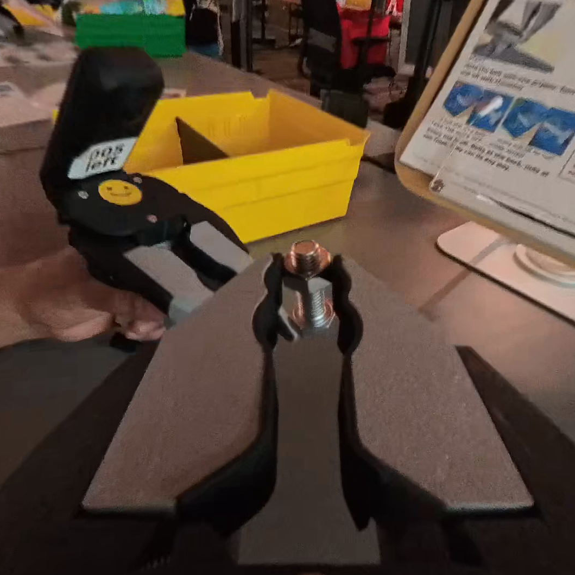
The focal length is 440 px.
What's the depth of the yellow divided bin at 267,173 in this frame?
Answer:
The camera sees the yellow divided bin at 267,173 at a depth of 43.8 cm.
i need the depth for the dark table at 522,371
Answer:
From the viewpoint of this photo, the dark table at 522,371 is 34.7 cm away.
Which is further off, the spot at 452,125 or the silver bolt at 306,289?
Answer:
Between the spot at 452,125 and the silver bolt at 306,289, the object deeper in the scene is the spot at 452,125.
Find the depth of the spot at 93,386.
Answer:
The spot at 93,386 is at a depth of 32.1 cm.
